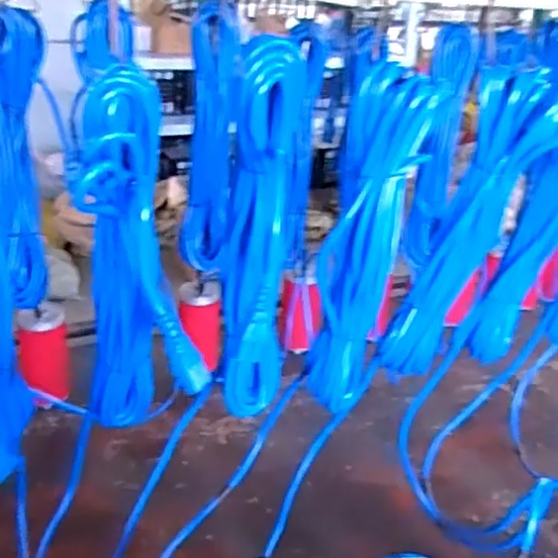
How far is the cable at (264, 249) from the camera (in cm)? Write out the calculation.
Edge pixels: (276, 35), (245, 417)
True span ≈ 34.2 cm
Apparent span = sqrt((276 - 245)^2 + (417 - 35)^2) = 383 px
Focal length ≈ 670 px
Depth = focal length * true span / apparent span = 670 * 34.2 / 383 = 59.8 cm
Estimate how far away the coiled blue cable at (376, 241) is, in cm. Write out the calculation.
Edge pixels: (413, 73), (312, 395)
True span ≈ 33.7 cm
Apparent span = sqrt((413 - 312)^2 + (395 - 73)^2) = 337 px
Depth = focal length * true span / apparent span = 670 * 33.7 / 337 = 67.0 cm
